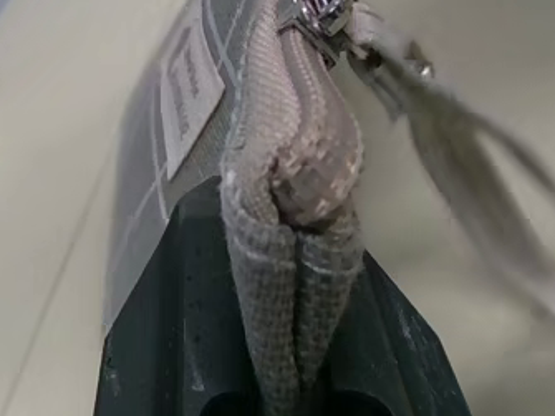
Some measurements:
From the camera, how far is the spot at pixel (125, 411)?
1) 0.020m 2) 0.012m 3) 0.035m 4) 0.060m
4) 0.060m
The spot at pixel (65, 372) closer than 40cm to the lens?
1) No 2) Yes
2) Yes
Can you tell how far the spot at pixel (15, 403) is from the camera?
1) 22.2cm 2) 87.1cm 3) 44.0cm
1) 22.2cm
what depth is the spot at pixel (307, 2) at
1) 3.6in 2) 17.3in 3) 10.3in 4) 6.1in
1) 3.6in
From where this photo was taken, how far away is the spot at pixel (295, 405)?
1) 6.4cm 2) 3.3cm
1) 6.4cm
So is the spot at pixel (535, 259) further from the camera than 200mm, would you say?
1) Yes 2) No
2) No
